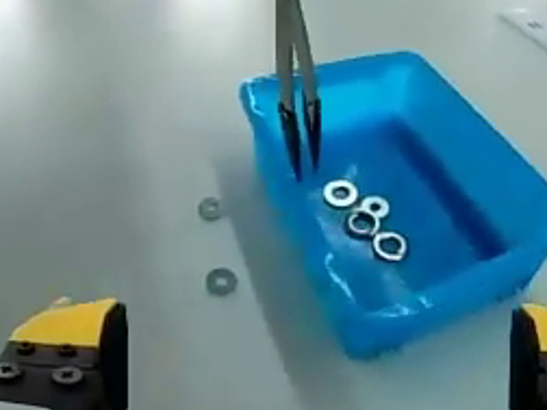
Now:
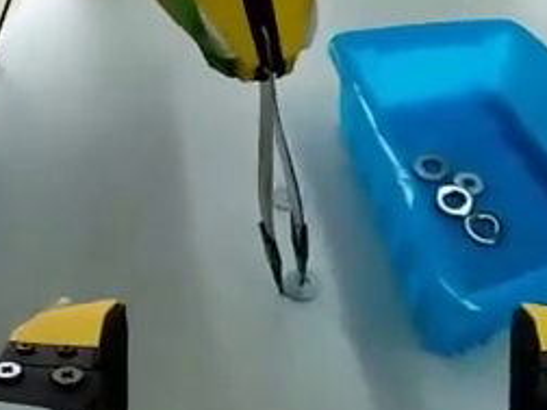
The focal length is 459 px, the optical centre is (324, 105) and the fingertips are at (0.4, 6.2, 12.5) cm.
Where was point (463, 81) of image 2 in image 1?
[368, 112]
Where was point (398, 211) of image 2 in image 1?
[311, 235]
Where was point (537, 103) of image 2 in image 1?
[438, 128]
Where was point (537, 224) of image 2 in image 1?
[439, 240]
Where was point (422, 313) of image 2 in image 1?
[340, 326]
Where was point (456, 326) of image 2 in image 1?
[370, 337]
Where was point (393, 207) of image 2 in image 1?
[307, 231]
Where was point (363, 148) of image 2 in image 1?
[276, 181]
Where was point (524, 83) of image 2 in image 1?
[426, 111]
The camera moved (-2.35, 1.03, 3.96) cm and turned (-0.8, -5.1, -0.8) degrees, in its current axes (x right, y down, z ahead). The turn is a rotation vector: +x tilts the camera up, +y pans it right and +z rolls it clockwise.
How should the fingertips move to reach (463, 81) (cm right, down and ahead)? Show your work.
Match in image 1: (368, 112)
Lens distortion: too large to triangulate
Depth: about 27.1 cm
Right of the camera: about 8.5 cm
Down from the camera: about -1.5 cm
Offset = (right, down, depth) - fingertips = (8.5, -1.5, 27.1) - (0.4, 6.2, 12.5) = (8.1, -7.7, 14.6) cm
Between the fingers? no
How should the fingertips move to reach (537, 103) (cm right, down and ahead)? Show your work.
Match in image 1: (438, 128)
Lens distortion: too large to triangulate
Depth: about 24.4 cm
Right of the camera: about 12.2 cm
Down from the camera: about -0.2 cm
Offset = (right, down, depth) - fingertips = (12.2, -0.2, 24.4) - (0.4, 6.2, 12.5) = (11.8, -6.4, 11.9) cm
Between the fingers? no
